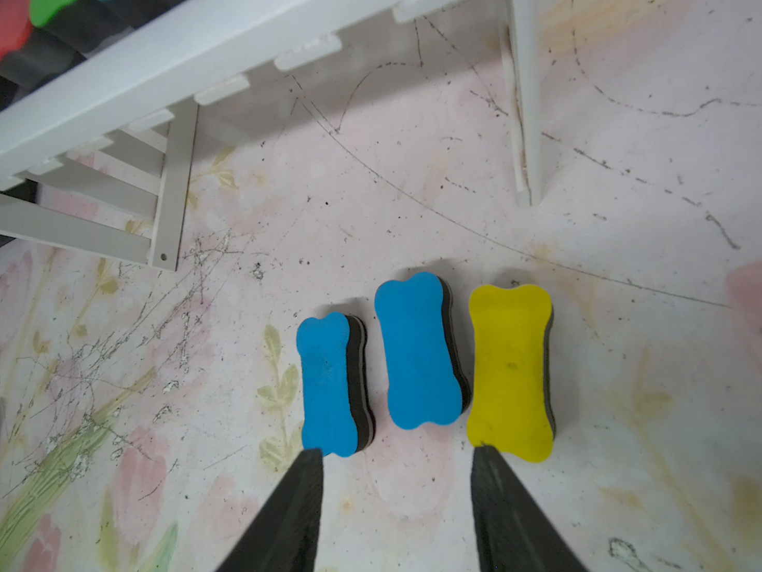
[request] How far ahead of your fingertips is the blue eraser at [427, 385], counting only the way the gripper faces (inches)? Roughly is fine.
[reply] 3in
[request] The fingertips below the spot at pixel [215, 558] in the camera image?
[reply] no
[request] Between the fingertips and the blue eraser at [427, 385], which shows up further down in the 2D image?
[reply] the fingertips
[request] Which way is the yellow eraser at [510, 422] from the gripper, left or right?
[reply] right
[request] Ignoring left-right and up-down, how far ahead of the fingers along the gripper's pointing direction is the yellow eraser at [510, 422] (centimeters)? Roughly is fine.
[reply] 5cm
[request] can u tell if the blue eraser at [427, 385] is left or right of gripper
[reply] right
